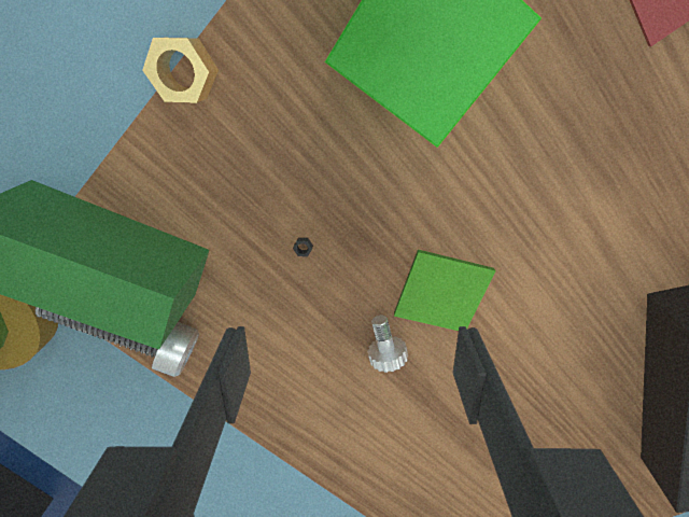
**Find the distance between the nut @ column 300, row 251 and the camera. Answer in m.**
around 0.231 m

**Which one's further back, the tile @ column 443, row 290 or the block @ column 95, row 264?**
the tile

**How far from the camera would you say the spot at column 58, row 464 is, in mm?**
around 345 mm

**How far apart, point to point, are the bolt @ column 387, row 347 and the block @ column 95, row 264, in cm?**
around 16.0 cm

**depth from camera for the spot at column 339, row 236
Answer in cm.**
around 22.8 cm

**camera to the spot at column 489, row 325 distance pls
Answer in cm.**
around 25.3 cm

